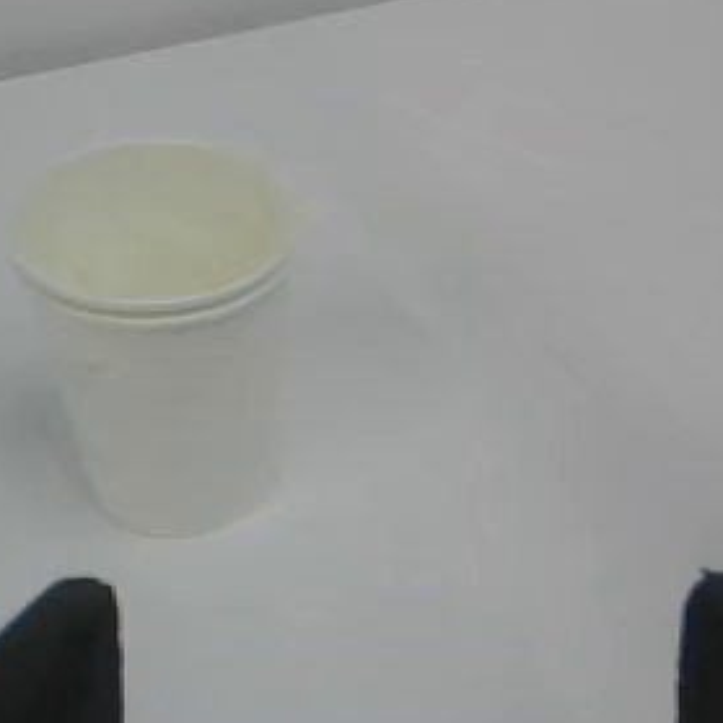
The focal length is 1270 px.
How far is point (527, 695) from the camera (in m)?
0.29
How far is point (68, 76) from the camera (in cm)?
52.9
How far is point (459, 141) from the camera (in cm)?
48.9
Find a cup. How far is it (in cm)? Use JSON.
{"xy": [151, 247], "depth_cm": 32.5}
